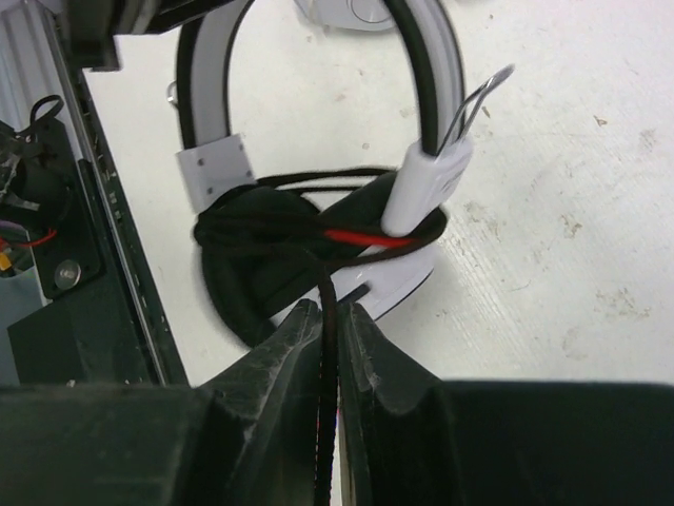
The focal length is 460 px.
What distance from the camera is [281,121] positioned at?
0.448 metres

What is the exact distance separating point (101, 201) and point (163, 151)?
3.33 inches

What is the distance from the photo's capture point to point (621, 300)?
34.4cm

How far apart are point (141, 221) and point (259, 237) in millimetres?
292

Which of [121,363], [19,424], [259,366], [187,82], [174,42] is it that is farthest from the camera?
[174,42]

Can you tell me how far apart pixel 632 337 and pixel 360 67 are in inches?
12.95

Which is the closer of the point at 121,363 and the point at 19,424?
the point at 19,424

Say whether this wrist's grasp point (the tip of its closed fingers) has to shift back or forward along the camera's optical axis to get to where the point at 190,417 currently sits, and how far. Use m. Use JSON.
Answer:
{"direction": "back", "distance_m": 0.112}

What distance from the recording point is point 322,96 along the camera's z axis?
44.4 centimetres

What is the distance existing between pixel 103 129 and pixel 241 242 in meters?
0.370

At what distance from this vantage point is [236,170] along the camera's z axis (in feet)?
0.861

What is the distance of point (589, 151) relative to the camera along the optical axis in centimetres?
37.5

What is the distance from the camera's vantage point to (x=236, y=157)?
0.859 feet

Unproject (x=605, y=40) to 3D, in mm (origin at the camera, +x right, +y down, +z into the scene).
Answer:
(233, -184, 392)

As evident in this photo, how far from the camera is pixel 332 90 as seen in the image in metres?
0.443

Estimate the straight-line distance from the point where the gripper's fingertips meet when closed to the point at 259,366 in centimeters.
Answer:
6.3

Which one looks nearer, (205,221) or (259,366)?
(259,366)

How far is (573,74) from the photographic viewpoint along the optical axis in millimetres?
392

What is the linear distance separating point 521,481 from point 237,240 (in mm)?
206

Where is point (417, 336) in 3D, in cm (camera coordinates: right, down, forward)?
(6.6, 6.8, 37.4)

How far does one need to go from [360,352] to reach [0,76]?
65.9 cm

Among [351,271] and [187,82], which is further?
[187,82]

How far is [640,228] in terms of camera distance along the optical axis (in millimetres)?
353

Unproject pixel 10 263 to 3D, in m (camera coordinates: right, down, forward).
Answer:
(-0.341, 0.010, 0.473)

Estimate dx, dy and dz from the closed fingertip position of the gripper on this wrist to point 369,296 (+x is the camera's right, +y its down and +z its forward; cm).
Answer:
(1.7, 0.2, 5.6)

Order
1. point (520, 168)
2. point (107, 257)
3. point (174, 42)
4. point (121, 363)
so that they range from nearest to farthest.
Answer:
point (520, 168), point (121, 363), point (107, 257), point (174, 42)

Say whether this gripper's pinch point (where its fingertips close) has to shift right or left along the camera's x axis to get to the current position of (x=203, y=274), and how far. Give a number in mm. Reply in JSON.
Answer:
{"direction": "left", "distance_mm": 69}
